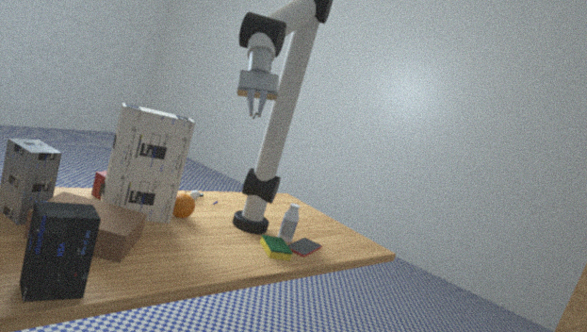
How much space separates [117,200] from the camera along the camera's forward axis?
1137mm

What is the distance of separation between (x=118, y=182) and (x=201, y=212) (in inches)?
12.52

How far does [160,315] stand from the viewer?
1.88 meters

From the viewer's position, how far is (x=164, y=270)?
37.80 inches

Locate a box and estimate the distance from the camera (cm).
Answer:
[58,251], 72.3 cm

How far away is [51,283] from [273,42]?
0.69m

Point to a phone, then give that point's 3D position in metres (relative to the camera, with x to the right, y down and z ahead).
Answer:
[304, 247], at (0.034, 0.248, 1.333)

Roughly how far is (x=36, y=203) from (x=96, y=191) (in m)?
0.52

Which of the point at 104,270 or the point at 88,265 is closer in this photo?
the point at 88,265

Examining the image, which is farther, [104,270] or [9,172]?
[9,172]

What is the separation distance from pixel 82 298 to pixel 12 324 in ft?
0.38

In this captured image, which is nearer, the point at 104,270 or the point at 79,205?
the point at 79,205

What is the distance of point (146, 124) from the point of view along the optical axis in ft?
3.65

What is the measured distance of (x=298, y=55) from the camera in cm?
121.7

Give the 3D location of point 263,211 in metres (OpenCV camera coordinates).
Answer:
(-0.093, 0.141, 1.355)

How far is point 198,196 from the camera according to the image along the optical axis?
1.48 m

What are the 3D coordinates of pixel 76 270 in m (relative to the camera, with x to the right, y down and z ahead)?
(-0.375, 0.180, 0.751)

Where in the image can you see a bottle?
[289,223]

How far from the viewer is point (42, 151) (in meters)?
0.95

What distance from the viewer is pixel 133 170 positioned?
1132mm
